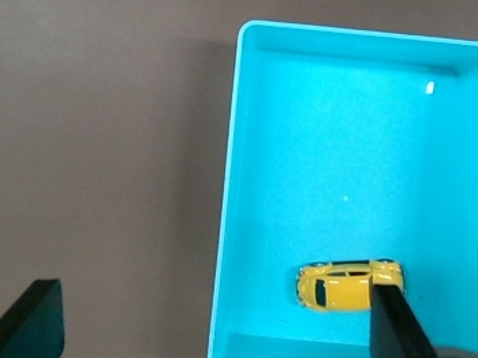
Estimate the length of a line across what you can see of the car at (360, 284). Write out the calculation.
True span ≈ 11.1 cm
Opposite edges: (296, 288), (404, 282)
Span in pixels = √((404 - 296)² + (288 - 282)²) = 108 px
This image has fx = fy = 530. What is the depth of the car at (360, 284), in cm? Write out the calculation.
Distance = focal length × true span / span in pixels = 530 × 11.1 / 108 = 54.5 cm
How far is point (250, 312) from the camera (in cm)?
54.7
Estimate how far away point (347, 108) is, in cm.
55.6
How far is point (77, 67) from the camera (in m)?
0.556
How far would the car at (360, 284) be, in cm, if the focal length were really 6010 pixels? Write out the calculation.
Distance = focal length × true span / span in pixels = 6010 × 11.1 / 108 = 617.7 cm
